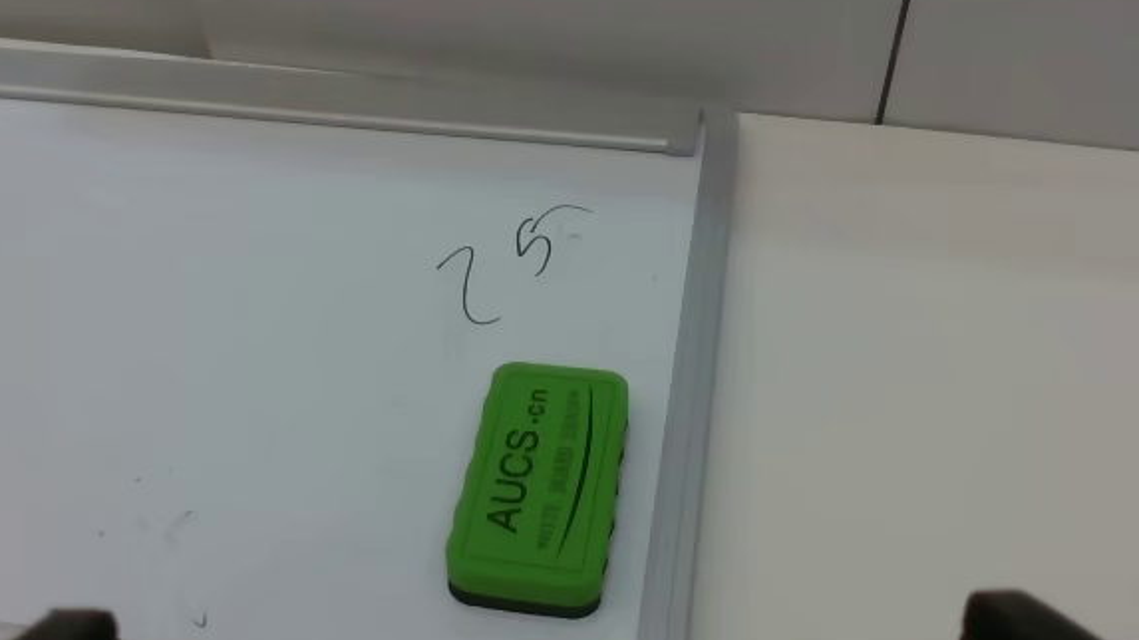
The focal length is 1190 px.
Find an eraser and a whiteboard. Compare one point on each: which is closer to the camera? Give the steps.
Eraser: pixel (539, 489), depth ~ 44.8 cm
Whiteboard: pixel (165, 313), depth ~ 56.7 cm
Comparison: 44.8 < 56.7
Answer: eraser
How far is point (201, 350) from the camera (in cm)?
54.8
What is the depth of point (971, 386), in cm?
51.1
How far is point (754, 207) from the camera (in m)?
0.604
